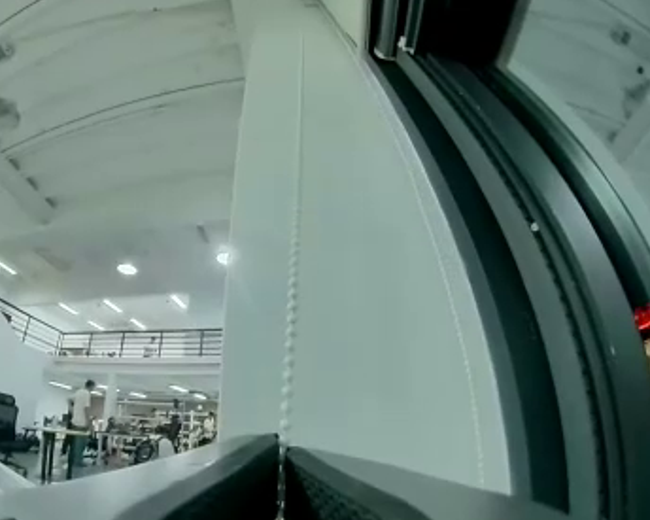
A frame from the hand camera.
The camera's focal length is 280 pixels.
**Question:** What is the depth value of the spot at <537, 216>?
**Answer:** around 23.9 centimetres

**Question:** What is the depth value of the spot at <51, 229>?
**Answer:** around 144.6 centimetres

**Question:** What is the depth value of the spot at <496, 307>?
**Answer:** around 23.7 centimetres

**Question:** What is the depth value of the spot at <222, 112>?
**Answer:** around 132.3 centimetres

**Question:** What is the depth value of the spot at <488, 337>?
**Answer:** around 23.9 centimetres

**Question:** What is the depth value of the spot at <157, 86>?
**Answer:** around 113.3 centimetres

